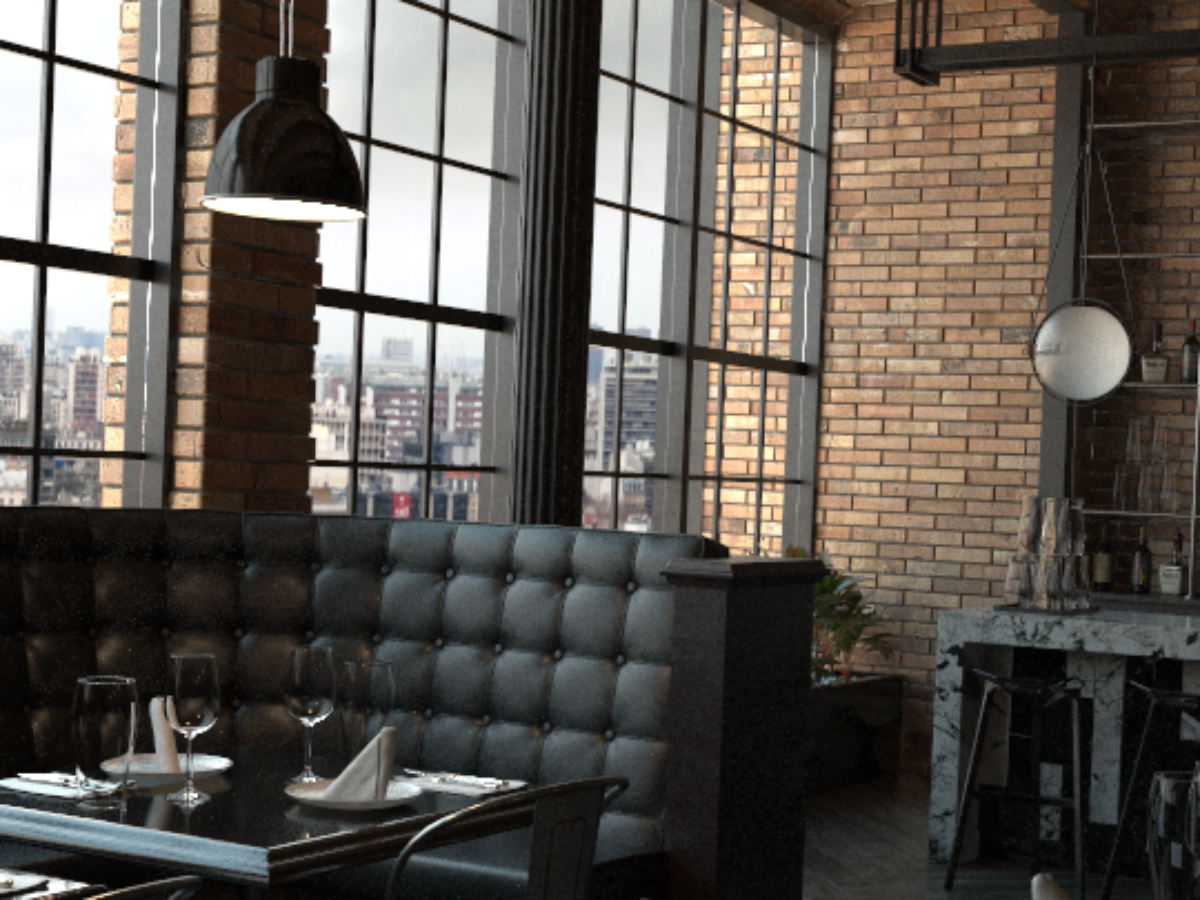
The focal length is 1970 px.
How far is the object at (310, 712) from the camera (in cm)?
358.2
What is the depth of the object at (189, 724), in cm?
336.6
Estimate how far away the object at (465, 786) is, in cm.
362.5
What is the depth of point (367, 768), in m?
3.333
